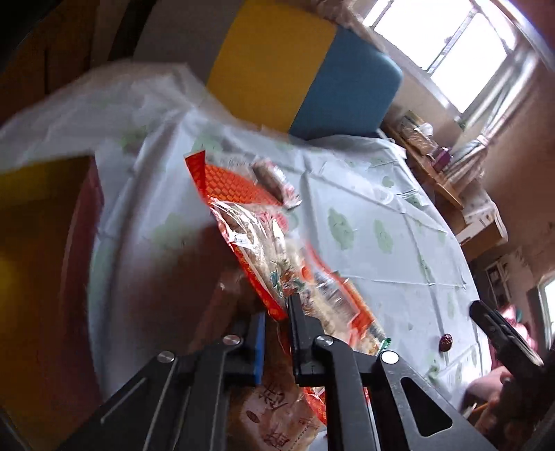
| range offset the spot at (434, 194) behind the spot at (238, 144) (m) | 0.655 |
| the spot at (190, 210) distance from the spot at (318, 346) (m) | 0.178 |
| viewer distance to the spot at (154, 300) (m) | 0.142 |
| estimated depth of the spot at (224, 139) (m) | 0.278 |
